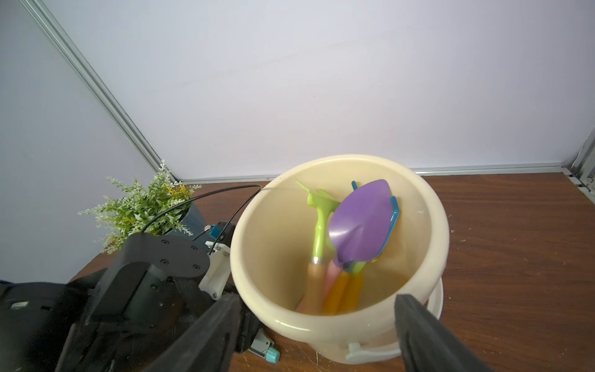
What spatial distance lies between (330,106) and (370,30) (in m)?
0.150

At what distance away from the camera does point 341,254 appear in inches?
10.74

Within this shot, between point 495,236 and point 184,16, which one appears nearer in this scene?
point 495,236

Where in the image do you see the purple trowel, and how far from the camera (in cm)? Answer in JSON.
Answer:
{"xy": [359, 223], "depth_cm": 26.6}

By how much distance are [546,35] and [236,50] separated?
55.9 cm

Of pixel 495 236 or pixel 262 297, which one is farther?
pixel 495 236

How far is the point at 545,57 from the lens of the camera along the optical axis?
34.7cm

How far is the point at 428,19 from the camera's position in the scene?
0.358 metres

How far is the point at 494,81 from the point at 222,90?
583 millimetres

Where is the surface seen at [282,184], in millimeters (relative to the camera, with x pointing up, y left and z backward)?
(3, 33, -301)

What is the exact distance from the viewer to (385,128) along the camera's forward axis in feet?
1.580

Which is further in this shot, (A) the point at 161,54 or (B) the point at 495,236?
(A) the point at 161,54

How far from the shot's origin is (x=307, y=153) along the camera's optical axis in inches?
22.70

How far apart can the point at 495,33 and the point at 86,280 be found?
64.0 centimetres

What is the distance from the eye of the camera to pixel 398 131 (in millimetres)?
479

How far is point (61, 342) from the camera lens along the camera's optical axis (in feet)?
0.531

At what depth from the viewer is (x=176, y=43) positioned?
0.491 meters

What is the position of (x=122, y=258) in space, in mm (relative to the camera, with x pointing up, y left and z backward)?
(-56, 154, -175)
